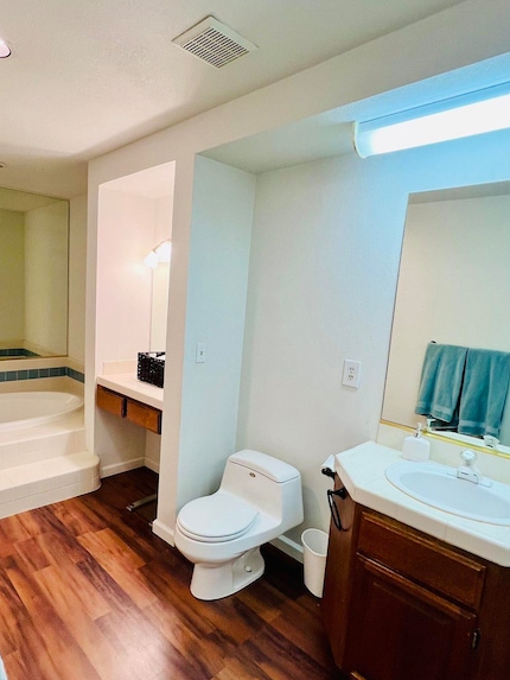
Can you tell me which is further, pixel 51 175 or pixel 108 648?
pixel 51 175

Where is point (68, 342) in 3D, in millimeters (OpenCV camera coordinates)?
(-1845, 31, 3748)

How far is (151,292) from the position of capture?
306 centimetres

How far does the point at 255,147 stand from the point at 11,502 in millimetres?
2529

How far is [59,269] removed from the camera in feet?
12.0

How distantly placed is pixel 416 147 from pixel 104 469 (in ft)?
9.34

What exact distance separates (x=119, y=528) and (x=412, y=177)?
2475 millimetres

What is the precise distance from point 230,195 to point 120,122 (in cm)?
68

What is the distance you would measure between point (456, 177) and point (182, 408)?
165 cm

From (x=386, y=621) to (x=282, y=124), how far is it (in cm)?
188

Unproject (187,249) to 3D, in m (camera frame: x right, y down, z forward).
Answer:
(-0.36, -0.46, 2.07)

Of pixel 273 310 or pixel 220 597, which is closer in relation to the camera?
pixel 220 597

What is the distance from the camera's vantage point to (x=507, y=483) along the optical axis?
1.60 m

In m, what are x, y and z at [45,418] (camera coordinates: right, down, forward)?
(-1.66, 0.62, 2.97)

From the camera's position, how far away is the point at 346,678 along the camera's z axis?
4.96 feet

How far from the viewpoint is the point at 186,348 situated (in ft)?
6.98

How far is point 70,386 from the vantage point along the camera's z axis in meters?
3.68

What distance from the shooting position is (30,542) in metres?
2.15

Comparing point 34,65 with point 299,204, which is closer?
point 34,65

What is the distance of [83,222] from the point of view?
137 inches

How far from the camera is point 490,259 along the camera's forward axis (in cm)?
166

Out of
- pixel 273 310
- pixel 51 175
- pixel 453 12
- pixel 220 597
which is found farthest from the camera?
pixel 51 175

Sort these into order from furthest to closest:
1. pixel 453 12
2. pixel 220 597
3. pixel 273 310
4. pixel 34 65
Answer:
pixel 273 310
pixel 220 597
pixel 34 65
pixel 453 12
